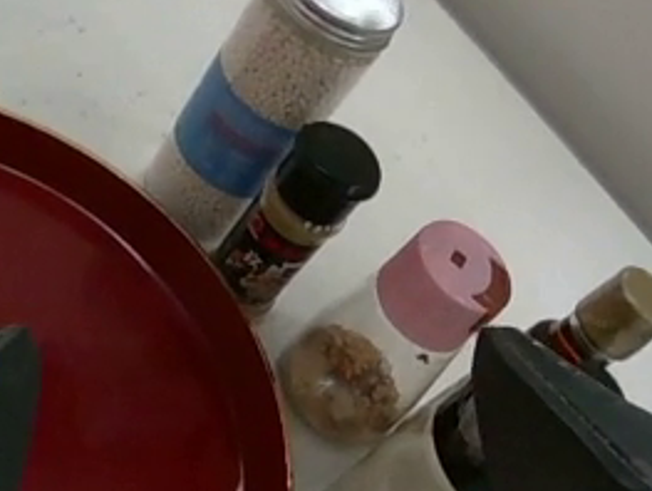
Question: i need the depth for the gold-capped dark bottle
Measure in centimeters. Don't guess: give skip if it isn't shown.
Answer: 37.8 centimetres

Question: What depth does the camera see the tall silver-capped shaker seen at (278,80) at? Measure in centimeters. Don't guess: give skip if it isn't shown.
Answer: 40.5 centimetres

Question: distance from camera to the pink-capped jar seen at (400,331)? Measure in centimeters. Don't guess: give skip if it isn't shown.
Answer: 40.7 centimetres

